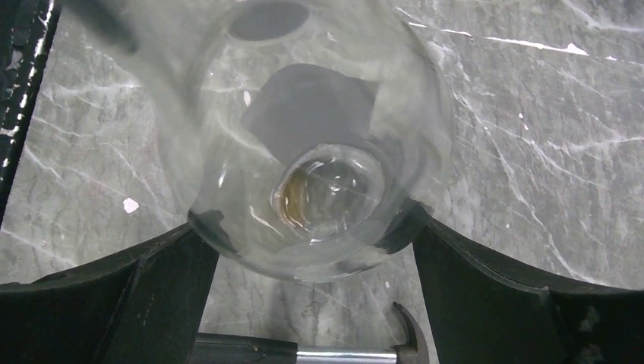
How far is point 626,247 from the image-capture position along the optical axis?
26.4 centimetres

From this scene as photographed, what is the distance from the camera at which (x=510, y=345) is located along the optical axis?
0.223ft

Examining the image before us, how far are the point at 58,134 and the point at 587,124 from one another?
41.0cm

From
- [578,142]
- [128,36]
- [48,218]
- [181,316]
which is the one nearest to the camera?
[181,316]

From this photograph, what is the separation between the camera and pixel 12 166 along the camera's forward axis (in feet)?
0.691

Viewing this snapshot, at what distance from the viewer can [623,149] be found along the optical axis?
28.2 cm

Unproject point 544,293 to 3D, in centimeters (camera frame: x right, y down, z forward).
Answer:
(4.0, 2.1, 6.0)

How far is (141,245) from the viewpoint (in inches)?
4.03

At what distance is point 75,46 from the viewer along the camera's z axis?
23.1cm

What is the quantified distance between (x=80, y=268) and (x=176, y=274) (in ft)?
0.087

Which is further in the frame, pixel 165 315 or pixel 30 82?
pixel 30 82

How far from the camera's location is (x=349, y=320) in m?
0.223

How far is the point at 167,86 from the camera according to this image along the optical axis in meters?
0.237

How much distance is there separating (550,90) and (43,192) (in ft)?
1.290

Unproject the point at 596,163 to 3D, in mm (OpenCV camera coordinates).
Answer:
(227, -14, 276)

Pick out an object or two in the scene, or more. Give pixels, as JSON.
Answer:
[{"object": "hammer", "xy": [412, 353]}]

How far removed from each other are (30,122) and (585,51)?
446 mm

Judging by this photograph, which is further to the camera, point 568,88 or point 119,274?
point 568,88
